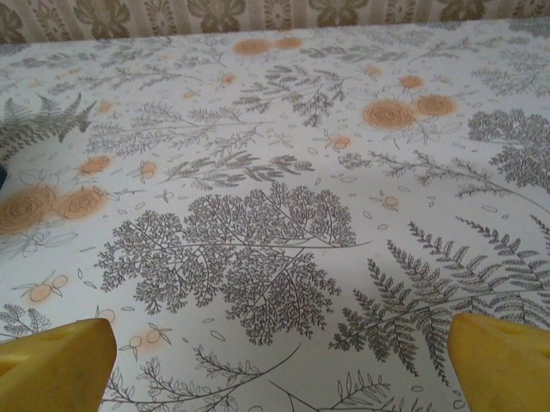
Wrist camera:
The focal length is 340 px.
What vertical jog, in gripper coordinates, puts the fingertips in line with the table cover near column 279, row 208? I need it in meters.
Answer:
down: 0.02 meters
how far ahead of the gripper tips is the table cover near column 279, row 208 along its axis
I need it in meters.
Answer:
0.13 meters
